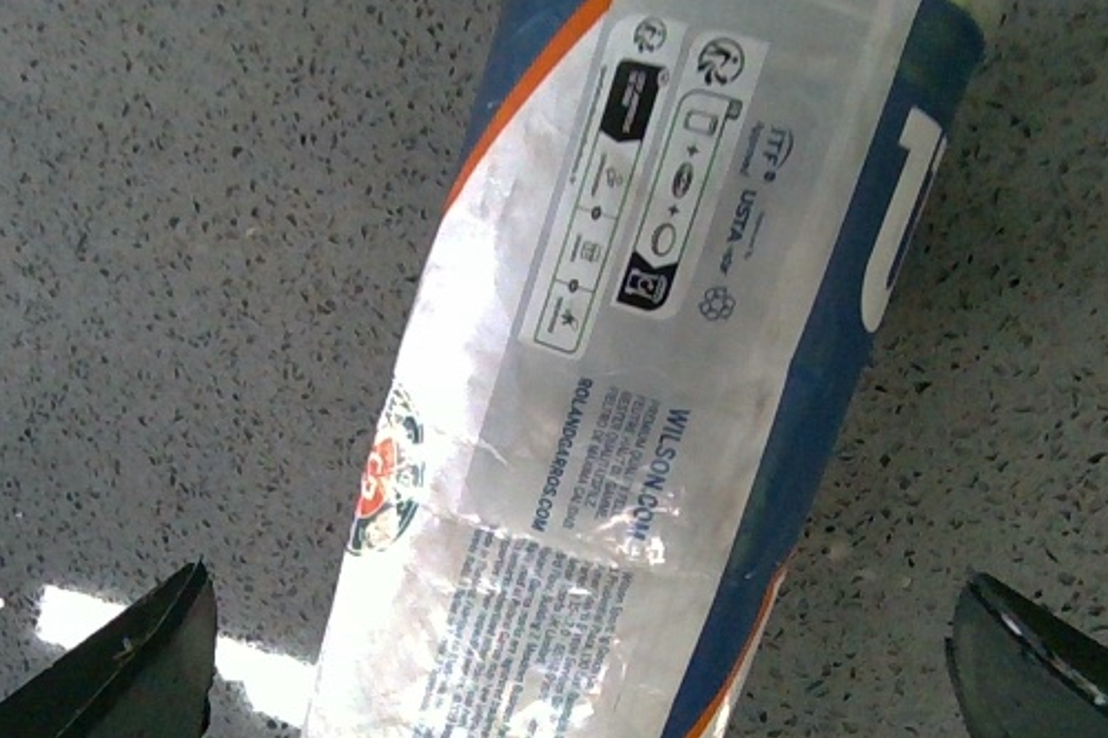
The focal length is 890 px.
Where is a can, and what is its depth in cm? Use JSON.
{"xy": [739, 52], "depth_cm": 10.5}
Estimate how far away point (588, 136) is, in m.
0.11
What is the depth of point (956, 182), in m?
0.16
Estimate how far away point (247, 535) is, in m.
0.22
